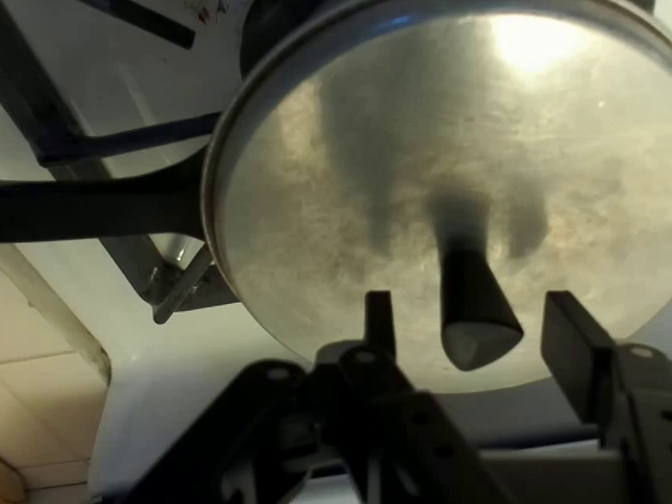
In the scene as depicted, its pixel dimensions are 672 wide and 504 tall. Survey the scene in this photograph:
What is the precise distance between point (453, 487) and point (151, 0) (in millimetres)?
240

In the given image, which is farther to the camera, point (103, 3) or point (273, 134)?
point (103, 3)

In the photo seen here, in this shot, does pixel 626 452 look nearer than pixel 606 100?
Yes

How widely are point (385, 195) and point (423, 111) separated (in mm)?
27

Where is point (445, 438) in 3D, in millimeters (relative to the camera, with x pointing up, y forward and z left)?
(-30, 91, -18)

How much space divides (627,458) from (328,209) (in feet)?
0.332

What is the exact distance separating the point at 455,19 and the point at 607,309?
0.114 metres

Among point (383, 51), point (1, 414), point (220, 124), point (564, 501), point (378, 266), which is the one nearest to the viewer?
point (564, 501)

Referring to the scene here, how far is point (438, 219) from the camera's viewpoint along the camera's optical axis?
16.6 centimetres

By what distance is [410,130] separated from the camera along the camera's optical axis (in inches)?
5.85

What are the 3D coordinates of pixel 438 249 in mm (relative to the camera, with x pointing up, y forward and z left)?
(1, 174, -31)

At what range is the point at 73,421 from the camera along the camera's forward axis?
393 mm

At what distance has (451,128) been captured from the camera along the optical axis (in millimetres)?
148

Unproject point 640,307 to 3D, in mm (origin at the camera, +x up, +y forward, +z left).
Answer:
(-19, 190, -104)

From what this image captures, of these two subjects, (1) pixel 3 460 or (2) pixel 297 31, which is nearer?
(2) pixel 297 31

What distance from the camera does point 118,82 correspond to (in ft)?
0.872

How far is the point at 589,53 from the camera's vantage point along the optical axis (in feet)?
0.439

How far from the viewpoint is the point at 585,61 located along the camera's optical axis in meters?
0.135

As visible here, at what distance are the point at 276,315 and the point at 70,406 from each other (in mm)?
251

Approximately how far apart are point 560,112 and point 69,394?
0.349m

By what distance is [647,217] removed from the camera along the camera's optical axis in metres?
0.164

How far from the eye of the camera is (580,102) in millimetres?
141

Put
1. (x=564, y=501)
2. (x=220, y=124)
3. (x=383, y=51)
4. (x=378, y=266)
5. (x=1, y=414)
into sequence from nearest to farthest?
(x=564, y=501)
(x=383, y=51)
(x=220, y=124)
(x=378, y=266)
(x=1, y=414)
